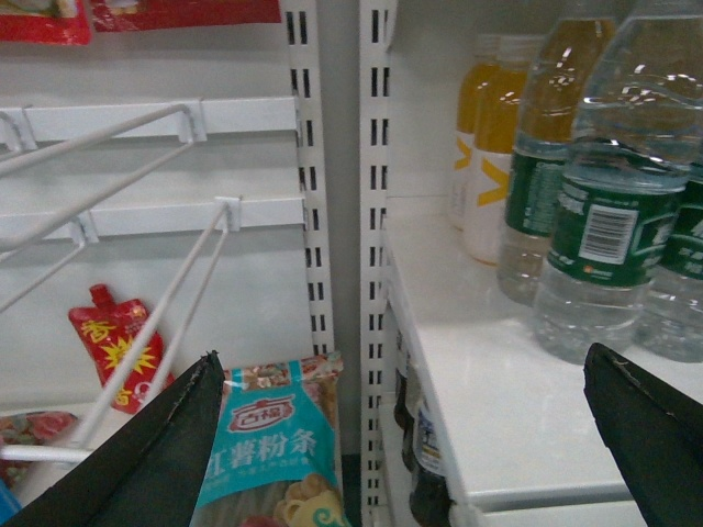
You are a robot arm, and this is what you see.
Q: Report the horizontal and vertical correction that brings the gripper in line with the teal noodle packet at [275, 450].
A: left: 10 cm; down: 32 cm
